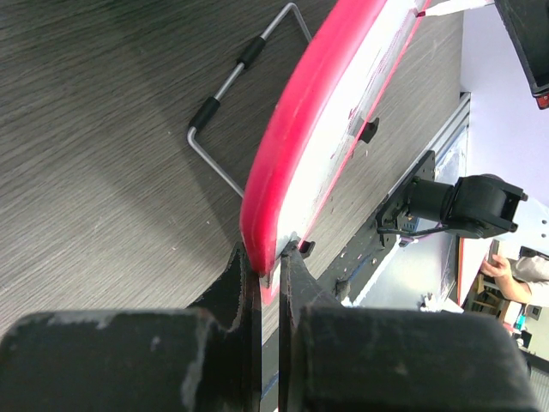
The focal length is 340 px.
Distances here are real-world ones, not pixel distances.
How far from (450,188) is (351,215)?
0.185 meters

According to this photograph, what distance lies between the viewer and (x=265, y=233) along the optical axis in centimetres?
9.4

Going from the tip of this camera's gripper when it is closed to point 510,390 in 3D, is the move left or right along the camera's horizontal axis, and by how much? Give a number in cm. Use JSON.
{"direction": "right", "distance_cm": 2.4}

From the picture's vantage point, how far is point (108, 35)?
18.9cm

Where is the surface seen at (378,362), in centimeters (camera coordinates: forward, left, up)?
(3.1, -1.0, -1.4)

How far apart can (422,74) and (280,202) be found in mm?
514

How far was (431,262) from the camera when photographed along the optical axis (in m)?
0.770

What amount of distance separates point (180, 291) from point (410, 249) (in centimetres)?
50.7

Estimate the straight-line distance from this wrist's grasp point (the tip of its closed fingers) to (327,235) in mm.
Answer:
273

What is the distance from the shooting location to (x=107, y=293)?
8.82 inches

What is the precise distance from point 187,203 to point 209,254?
0.051 metres

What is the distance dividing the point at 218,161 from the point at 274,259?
0.553 ft

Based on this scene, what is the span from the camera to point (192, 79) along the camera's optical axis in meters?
0.233

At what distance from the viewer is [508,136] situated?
701 millimetres

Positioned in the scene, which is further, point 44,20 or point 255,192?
point 44,20

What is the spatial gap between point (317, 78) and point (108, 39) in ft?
0.544

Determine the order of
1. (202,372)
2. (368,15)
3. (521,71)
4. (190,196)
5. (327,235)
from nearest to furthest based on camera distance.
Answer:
(202,372), (368,15), (190,196), (327,235), (521,71)

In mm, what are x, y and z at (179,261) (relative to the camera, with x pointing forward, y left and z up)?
(261, 74, -41)

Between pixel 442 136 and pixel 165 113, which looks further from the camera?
pixel 442 136

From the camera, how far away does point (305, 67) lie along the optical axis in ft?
0.263

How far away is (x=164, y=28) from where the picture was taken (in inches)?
8.30

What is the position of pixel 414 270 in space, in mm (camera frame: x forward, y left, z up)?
(697, -290, -131)

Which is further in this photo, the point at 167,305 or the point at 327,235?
the point at 327,235

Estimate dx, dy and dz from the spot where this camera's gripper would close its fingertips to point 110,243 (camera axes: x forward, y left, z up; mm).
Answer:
(68, 104, -5)

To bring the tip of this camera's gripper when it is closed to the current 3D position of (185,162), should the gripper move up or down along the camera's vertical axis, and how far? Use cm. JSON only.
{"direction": "up", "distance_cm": 5.1}

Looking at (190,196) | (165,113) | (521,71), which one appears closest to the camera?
(165,113)

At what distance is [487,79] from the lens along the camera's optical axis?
25.31 inches
